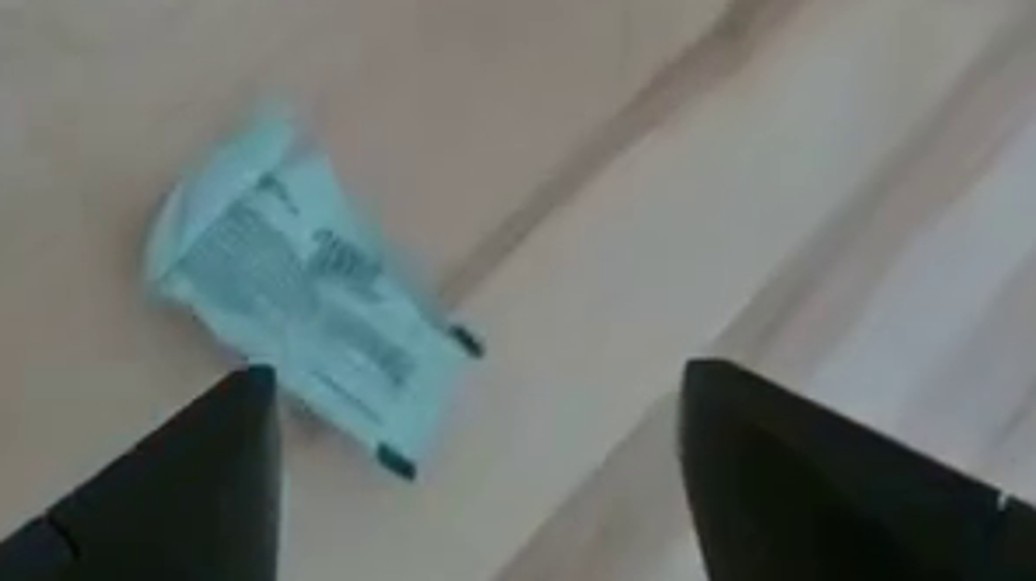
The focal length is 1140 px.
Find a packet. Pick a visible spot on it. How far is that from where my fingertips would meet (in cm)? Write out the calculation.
Where the fingertips would meet: pixel (475, 399), depth ~ 11.0 cm
Packet: pixel (306, 288), depth ~ 17.6 cm
Ahead = object depth - fingertip depth = 17.6 - 11.0 = 6.6 cm
Right of the fingertips ~ -2.0 cm
Down from the fingertips ~ -0.5 cm
Straight-line distance = sqrt(ahead**2 + right**2 + down**2) = sqrt(6.6**2 + (-2.0)**2 + (-0.5)**2) = 6.9 cm
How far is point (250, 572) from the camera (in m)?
0.088
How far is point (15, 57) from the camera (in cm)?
15.8
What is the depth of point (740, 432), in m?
0.091
